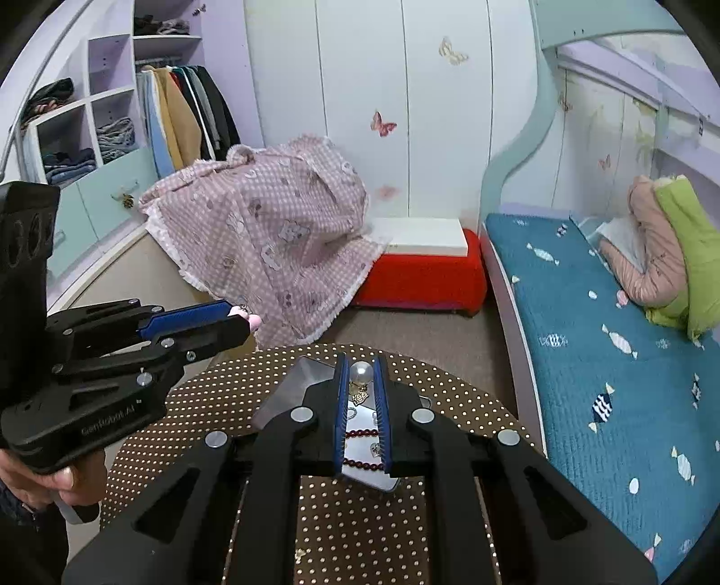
1. How far from the camera would you say the spot at pixel (x=124, y=262) is, in millimetres?
675mm
2. How far from the camera would you say the spot at pixel (x=161, y=304) is, in millimetres?
861mm
3. How far from the camera would you say the spot at pixel (x=416, y=414) is, in millimetres?
79mm
4. How far from the camera would you say the spot at pixel (x=423, y=101) is, in millimetres?
1026mm
5. How far from the camera would you say the spot at pixel (x=451, y=222) is, in millimetres?
1334mm
6. How far from the camera would you say the spot at pixel (x=422, y=202) is, in millimetres?
1357mm
7. What is the distance between the spot at pixel (x=422, y=202) and the spot at pixel (x=124, y=262), measured point to point, in millimetres?
1351mm
